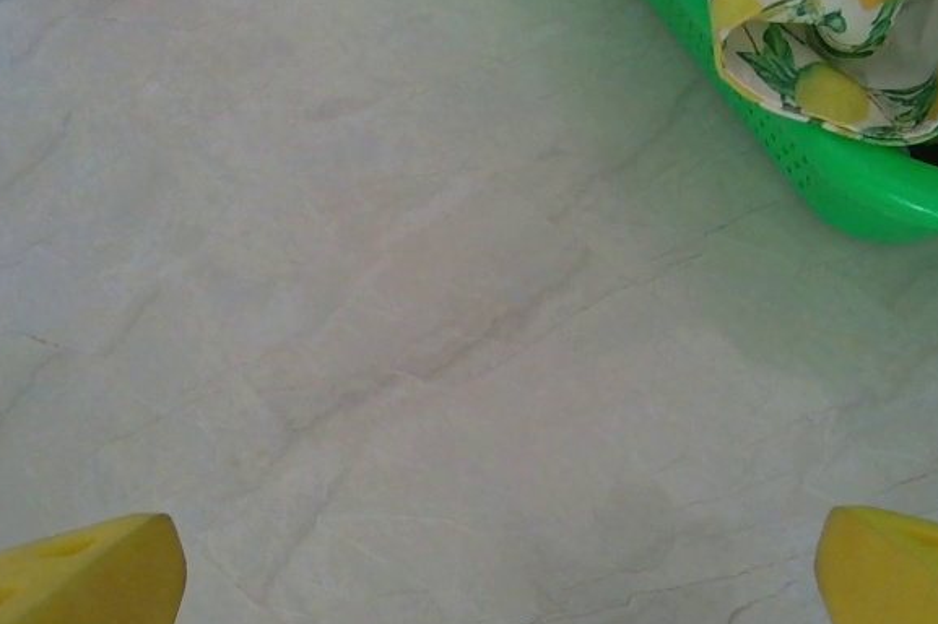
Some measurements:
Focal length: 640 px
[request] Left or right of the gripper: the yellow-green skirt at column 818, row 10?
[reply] right
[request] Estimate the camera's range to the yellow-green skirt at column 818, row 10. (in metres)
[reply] 0.153 m
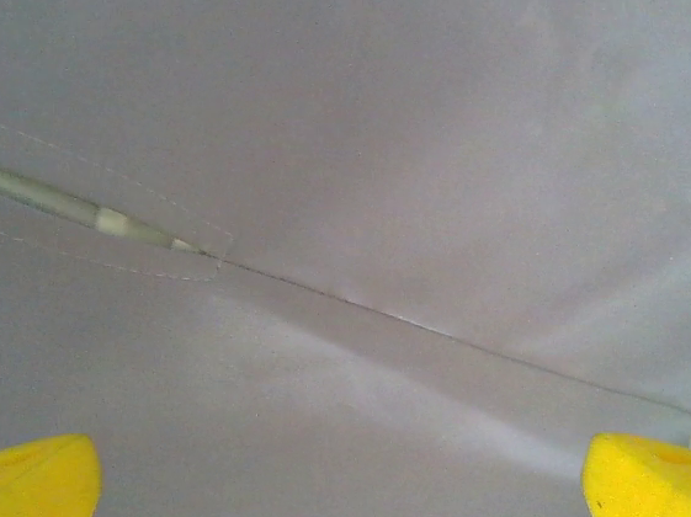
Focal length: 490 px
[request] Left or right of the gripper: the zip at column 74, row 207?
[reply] left
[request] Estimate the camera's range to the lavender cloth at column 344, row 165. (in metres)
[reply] 0.164 m
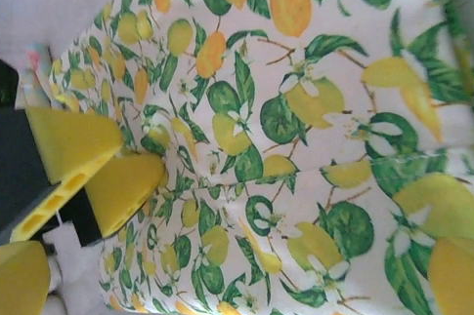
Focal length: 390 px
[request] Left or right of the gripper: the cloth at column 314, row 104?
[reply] right
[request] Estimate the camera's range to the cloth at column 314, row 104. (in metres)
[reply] 0.145 m
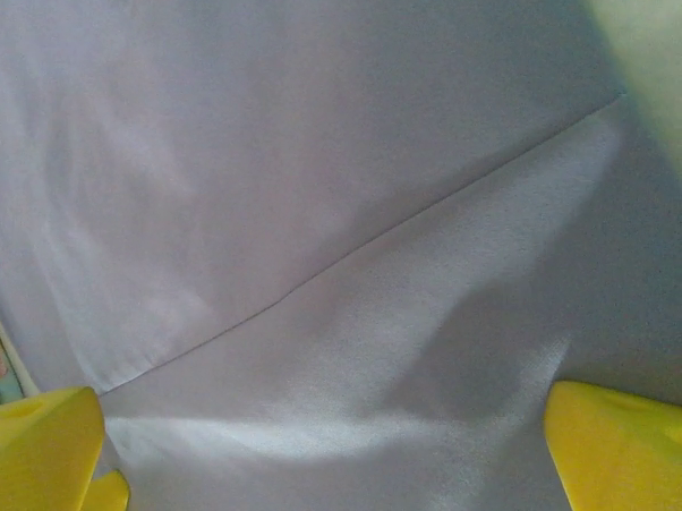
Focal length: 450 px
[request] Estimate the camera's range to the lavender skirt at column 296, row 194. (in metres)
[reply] 0.132 m
